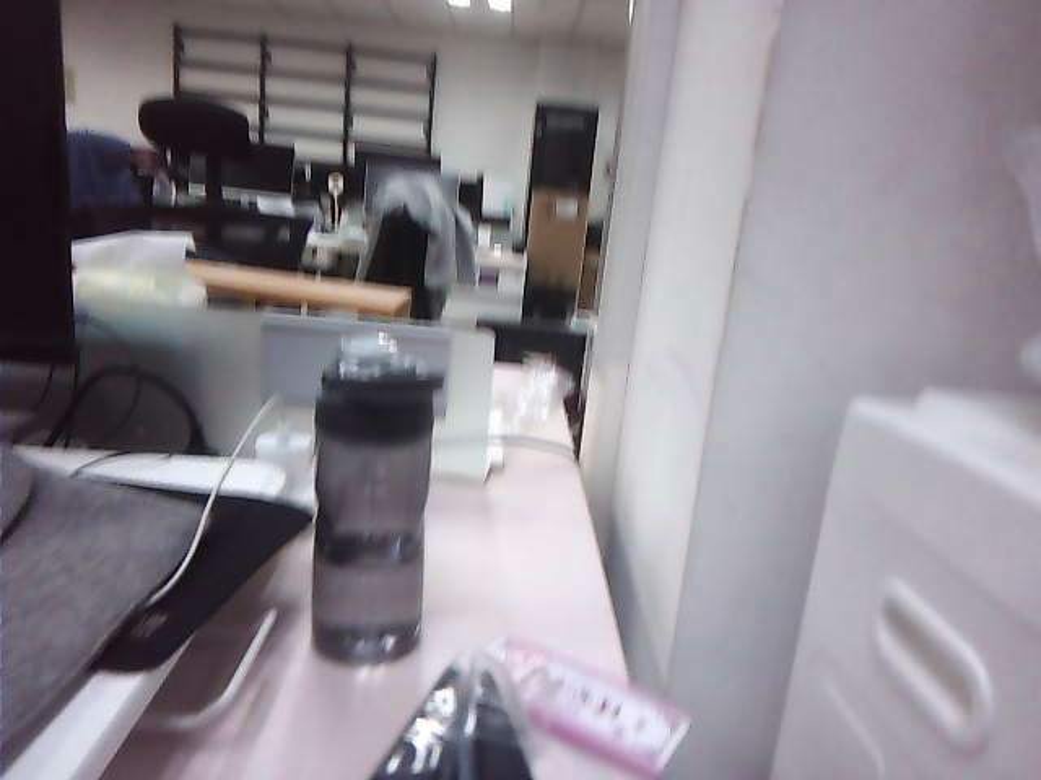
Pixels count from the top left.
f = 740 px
Query: Would a 5.4 in slot accommodate the smoky-grey bottle @ [374, 413] widthwise? (Y/N)
Result: Y
Query: The smoky-grey bottle @ [374, 413] — depth, in inches?
Result: 16.6
Query: Actual length of the smoky-grey bottle @ [374, 413], please. [inches]
Result: 8.1
